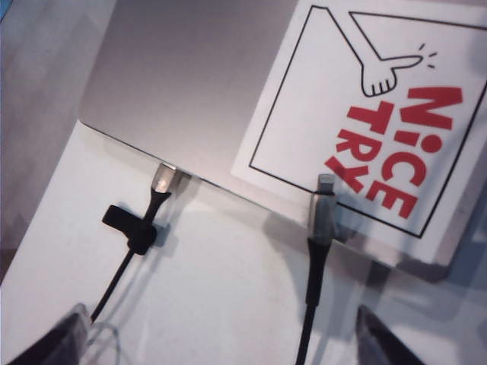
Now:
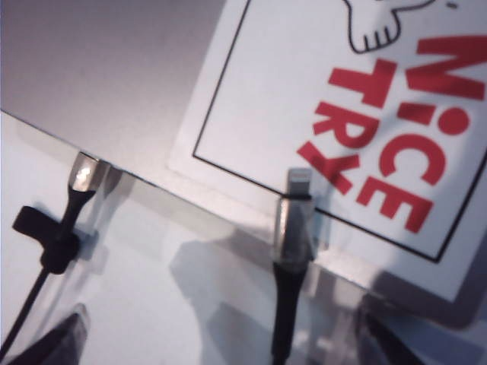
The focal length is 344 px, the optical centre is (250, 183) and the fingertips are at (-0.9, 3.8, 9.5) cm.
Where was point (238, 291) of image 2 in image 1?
[279, 267]
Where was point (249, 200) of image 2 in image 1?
[290, 197]
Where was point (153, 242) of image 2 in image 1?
[213, 232]
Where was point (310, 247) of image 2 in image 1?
[333, 228]
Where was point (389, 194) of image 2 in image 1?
[388, 192]
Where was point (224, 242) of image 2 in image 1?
[268, 231]
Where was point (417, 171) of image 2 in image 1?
[407, 177]
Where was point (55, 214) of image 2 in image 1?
[136, 212]
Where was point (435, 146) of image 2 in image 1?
[419, 160]
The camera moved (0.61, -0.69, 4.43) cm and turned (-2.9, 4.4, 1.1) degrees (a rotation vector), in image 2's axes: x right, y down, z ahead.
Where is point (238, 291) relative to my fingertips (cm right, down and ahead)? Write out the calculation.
Match in image 1: (279, 267)
Lens distortion: small
With the camera's turn undone = (279, 267) rotated by (2.9, -4.4, -1.1) degrees = (254, 248)
Parallax in y = 248 - 291 = -43 px
Pixels from centre = 248 - 183 = 65 px
Depth = (focal length * move down - pixels from centre * move ahead) / parallax = (344 * (-0.69) - 65 * 4.43) / (-43) = (-237.36 - 287.95) / (-43) = -525.31 / (-43) = 12.2 cm
Right of the camera = (x - centre x) * depth / focal length = (238 - 250) * 12.2 / 344 = -0.4 cm
Down from the camera = (y - centre y) * depth / focal length = (291 - 183) * 12.2 / 344 = 3.8 cm
Offset = (right, down, depth) - fingertips = (-0.4, 3.8, 12.2) - (-0.9, 3.8, 9.5) = (0.5, 0.0, 2.7) cm
Between the fingers? no
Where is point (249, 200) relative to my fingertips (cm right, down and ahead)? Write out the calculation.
Match in image 1: (290, 197)
Lens distortion: small
With the camera's turn undone = (290, 197) rotated by (2.9, -4.4, -1.1) degrees = (263, 179)
Parallax in y = 179 - 200 = -21 px
Pixels from centre = 179 - 183 = -4 px
Depth = (focal length * move down - pixels from centre * move ahead) / parallax = (344 * (-0.69) - (-4) * 4.43) / (-21) = (-237.36 - (-17.72)) / (-21) = -219.64 / (-21) = 10.5 cm
Right of the camera = (x - centre x) * depth / focal length = (249 - 250) * 10.5 / 344 = 0.0 cm
Down from the camera = (y - centre y) * depth / focal length = (200 - 183) * 10.5 / 344 = 0.5 cm
Offset = (right, down, depth) - fingertips = (0.0, 0.5, 10.5) - (-0.9, 3.8, 9.5) = (0.9, -3.3, 1.0) cm
Between the fingers? no
